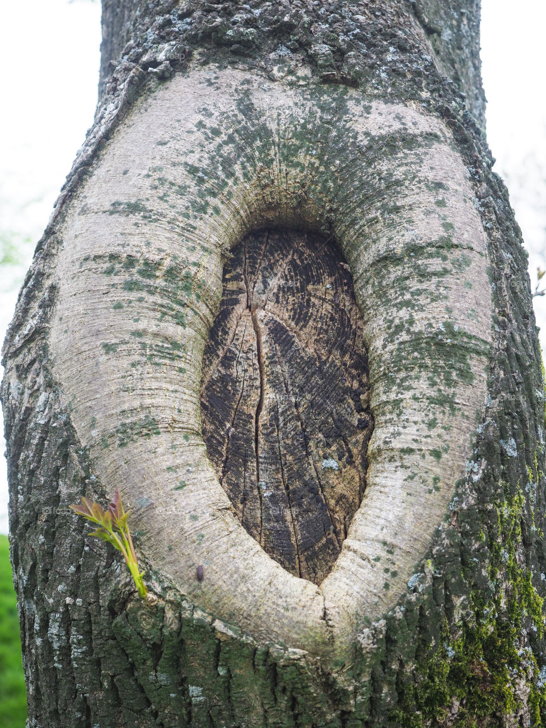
Work out how far the small green sprout at 114,532 is from the camera's viewpoint. Measure in m. A rough figure will do.
Answer:
0.31 meters
distance from camera to the dark brown wood center at 288,396, in m? A rough figure will do.
Answer:
0.39 meters
How far from the dark brown wood center at 288,396 is the surface at 392,282, in m? A rough figure will do.
Answer:
0.09 meters
